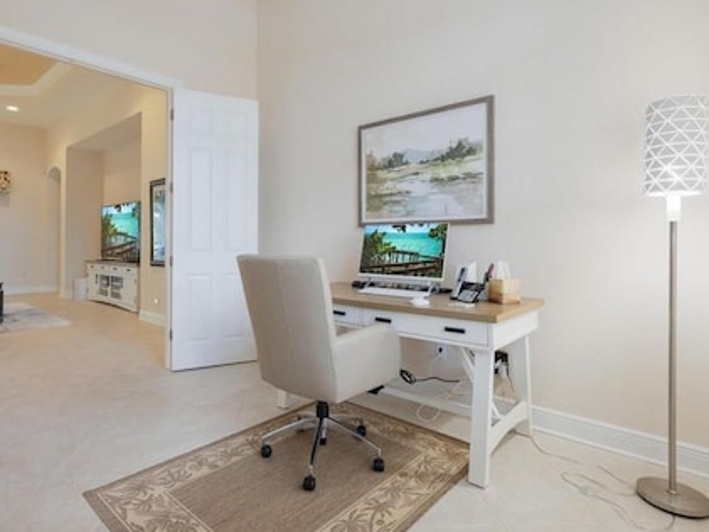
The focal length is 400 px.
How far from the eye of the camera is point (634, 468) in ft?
7.07

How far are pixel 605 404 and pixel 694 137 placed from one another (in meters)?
1.38

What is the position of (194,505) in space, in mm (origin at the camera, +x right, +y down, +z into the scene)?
(-671, 972, 1651)

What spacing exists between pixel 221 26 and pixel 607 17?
3098 mm

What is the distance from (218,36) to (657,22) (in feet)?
10.8

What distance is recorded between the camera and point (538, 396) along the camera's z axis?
2502 mm

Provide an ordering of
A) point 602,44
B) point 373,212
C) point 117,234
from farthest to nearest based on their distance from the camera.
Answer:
point 117,234 > point 373,212 > point 602,44

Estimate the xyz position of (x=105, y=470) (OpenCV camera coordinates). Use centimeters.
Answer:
(-120, 96, 185)

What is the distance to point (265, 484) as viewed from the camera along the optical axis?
1837mm

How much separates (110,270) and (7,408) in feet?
14.1

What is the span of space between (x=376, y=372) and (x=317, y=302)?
20.5 inches

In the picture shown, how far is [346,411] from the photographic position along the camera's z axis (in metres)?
2.67

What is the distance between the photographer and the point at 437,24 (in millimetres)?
2669

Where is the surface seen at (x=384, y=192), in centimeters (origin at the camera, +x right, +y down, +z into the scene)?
(20, -56, 295)

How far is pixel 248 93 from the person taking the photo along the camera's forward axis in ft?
12.6

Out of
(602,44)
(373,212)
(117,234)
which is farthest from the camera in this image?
(117,234)

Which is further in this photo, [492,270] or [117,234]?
[117,234]

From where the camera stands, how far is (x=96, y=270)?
6500mm

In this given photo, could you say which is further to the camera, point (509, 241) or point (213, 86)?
point (213, 86)

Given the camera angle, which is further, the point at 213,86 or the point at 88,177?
the point at 88,177

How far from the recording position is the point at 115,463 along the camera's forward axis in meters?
1.91

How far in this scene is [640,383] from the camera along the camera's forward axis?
2.24 metres

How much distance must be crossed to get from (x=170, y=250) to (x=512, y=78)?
2.76 m
